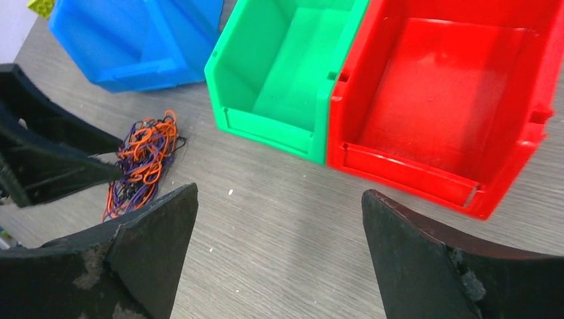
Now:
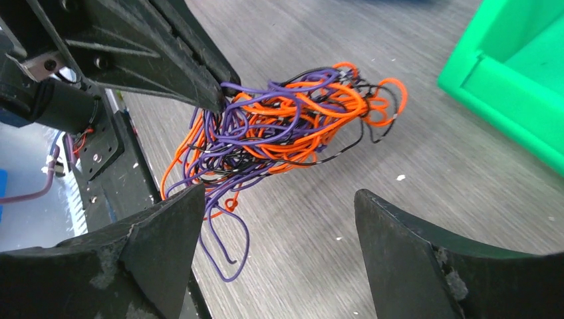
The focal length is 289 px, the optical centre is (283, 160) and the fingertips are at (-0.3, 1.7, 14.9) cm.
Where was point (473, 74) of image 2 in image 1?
[228, 119]
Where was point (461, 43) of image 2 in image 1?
[213, 105]
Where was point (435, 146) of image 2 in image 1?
[241, 164]
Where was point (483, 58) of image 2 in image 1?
[228, 110]
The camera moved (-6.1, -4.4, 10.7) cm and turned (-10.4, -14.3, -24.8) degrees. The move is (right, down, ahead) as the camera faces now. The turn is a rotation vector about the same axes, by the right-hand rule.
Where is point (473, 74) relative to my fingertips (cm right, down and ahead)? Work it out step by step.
Same point in image 1: (228, 119)
Lens distortion: small
Without the rotation = (228, 119) rotated by (10.4, 14.3, 24.8) degrees = (333, 61)
Shift in x = 333 - 473 = -140 px
Pixels from centre = 333 - 283 = 50 px
Depth = (focal length * move right - pixels from centre * move ahead) / shift = (289 * (-6.1) - 50 * 10.7) / (-140) = (-1762.9 - 535) / (-140) = -2297.9 / (-140) = 16.4 cm
Right of the camera ~ 11.0 cm
Down from the camera ~ -5.0 cm
Offset = (right, down, depth) - fingertips = (11.0, -5.0, 16.4) - (-0.3, 1.7, 14.9) = (11.3, -6.7, 1.5) cm
Between the fingers? no
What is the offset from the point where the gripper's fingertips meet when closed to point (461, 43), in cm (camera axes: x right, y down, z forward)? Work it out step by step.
Same point in image 1: (213, 105)
Lens distortion: small
Without the rotation = (213, 105) rotated by (10.4, 14.3, 24.8) degrees = (325, 41)
Shift in x = 325 - 461 = -136 px
Pixels from centre = 325 - 283 = 42 px
Depth = (focal length * move right - pixels from centre * move ahead) / shift = (289 * (-6.1) - 42 * 10.7) / (-136) = (-1762.9 - 449.4) / (-136) = -2212.3 / (-136) = 16.3 cm
Right of the camera ~ 10.2 cm
Down from the camera ~ -6.7 cm
Offset = (right, down, depth) - fingertips = (10.2, -6.7, 16.3) - (-0.3, 1.7, 14.9) = (10.5, -8.4, 1.4) cm
Between the fingers? no
